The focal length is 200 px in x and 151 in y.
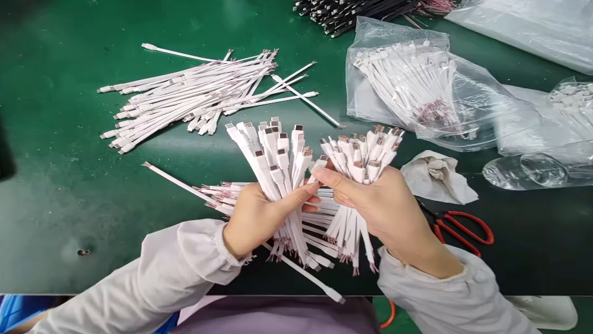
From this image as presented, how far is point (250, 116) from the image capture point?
1.099 ft

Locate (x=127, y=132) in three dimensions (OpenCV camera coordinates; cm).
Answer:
(-26.4, -7.1, 26.2)

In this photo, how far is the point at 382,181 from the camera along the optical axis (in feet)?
0.67

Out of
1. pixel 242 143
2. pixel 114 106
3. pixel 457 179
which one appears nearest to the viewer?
pixel 242 143

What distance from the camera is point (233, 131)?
191mm

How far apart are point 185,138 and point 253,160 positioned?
180 millimetres

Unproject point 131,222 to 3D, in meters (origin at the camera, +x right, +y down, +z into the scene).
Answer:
(-0.223, 0.102, 0.233)

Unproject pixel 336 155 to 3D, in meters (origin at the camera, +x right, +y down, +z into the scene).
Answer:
(0.038, -0.015, 0.207)

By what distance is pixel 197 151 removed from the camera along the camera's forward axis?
0.29 metres

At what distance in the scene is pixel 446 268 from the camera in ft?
0.68

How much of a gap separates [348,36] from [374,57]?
5.30 inches

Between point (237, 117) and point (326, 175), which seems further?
point (237, 117)

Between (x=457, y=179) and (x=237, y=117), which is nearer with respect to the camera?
(x=237, y=117)

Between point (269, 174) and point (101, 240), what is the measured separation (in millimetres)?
258

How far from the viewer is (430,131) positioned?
0.36m

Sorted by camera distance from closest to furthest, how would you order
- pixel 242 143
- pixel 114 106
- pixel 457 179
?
pixel 242 143
pixel 114 106
pixel 457 179

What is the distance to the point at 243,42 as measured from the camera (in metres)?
0.39

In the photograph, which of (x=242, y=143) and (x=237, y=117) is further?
(x=237, y=117)

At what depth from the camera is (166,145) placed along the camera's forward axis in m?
0.28

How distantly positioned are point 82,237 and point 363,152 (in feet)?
1.20

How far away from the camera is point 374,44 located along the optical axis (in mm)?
442

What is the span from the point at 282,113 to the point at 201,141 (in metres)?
0.15

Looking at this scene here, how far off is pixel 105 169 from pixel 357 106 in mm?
439
